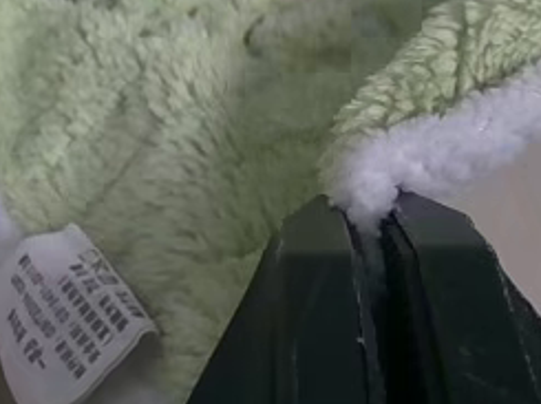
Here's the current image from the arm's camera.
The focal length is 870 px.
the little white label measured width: 1.9 centimeters
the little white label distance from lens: 10.8 centimeters
